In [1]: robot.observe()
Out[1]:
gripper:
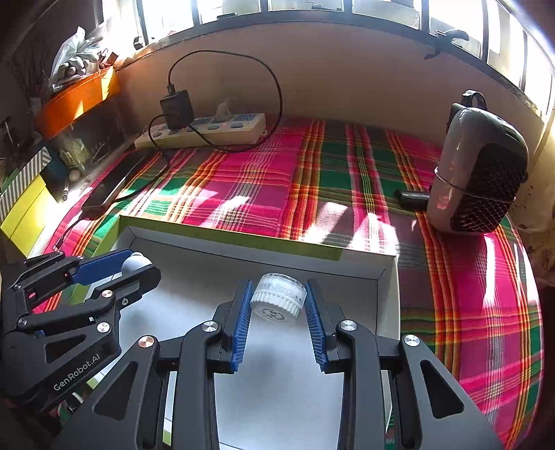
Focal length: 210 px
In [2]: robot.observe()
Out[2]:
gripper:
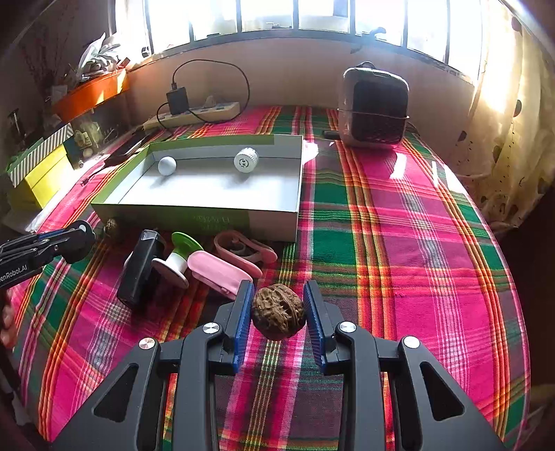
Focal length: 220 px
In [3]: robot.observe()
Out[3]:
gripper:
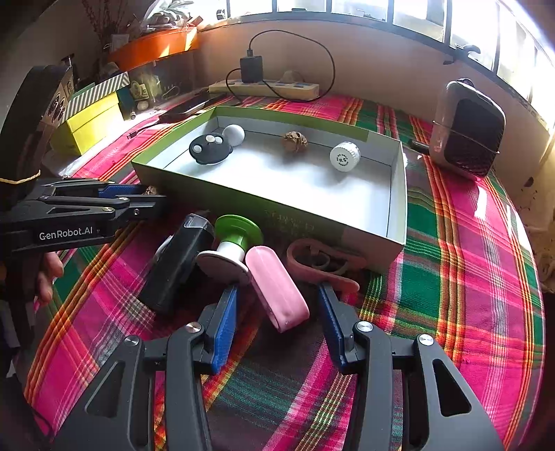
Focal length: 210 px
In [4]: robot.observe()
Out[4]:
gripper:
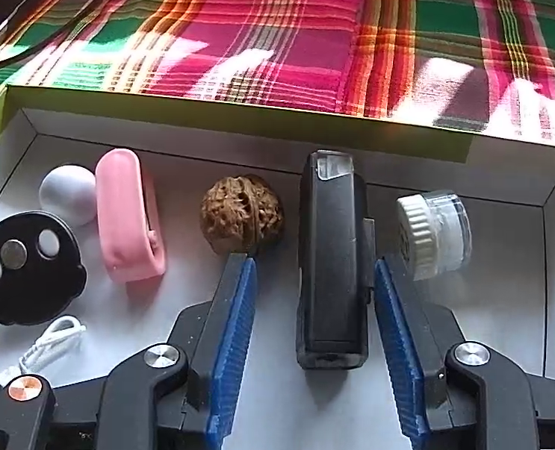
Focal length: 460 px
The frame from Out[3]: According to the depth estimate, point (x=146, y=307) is 118 mm from the camera.
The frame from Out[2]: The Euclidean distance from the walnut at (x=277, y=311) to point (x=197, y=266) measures 71 mm.
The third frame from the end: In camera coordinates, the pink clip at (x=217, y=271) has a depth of 139 mm.
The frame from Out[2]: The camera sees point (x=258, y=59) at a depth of 418 mm.
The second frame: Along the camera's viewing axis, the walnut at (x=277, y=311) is 98 mm out.
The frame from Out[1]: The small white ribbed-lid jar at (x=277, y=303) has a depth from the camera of 98 mm.
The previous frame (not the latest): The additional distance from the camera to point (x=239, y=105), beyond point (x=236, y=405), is 267 mm.
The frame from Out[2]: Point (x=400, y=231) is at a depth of 189 mm.
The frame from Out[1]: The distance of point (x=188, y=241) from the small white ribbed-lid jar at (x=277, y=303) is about 106 mm.
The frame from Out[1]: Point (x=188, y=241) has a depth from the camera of 169 mm.
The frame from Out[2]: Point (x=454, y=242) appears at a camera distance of 176 mm.
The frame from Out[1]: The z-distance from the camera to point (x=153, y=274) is 130 mm.
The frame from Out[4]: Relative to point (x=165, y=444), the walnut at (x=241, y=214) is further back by 72 mm.
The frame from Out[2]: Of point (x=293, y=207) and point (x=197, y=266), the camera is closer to point (x=197, y=266).
